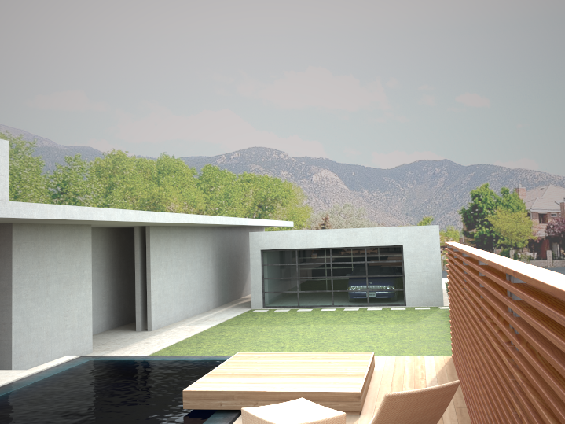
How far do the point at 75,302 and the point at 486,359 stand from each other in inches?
473

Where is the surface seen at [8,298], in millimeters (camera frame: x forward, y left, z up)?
(13131, 5164, -1623)

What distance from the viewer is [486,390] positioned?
5.43 meters

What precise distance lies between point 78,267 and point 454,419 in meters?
10.6

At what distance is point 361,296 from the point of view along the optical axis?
24980 mm

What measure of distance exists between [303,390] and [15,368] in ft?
24.9

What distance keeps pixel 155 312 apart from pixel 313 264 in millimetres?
7006

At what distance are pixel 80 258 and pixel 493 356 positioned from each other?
12.7m

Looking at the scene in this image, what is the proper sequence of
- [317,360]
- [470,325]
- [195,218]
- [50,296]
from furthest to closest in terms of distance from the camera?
[195,218]
[50,296]
[317,360]
[470,325]

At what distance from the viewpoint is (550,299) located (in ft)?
9.17

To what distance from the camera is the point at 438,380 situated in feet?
30.3

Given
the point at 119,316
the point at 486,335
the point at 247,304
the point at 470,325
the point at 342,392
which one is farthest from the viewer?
the point at 247,304

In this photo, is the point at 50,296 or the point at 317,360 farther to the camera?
the point at 50,296

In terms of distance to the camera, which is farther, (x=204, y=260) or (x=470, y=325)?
(x=204, y=260)

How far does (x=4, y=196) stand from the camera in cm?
1033

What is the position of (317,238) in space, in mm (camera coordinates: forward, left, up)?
(25185, -1241, -953)

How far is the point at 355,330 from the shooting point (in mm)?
18766

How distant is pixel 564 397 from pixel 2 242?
41.1ft

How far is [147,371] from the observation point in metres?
10.5

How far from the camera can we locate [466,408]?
7751 millimetres

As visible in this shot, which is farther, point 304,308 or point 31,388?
point 304,308

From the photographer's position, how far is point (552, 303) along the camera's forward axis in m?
2.65

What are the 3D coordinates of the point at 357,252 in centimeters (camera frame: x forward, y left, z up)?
(2505, -269, -145)
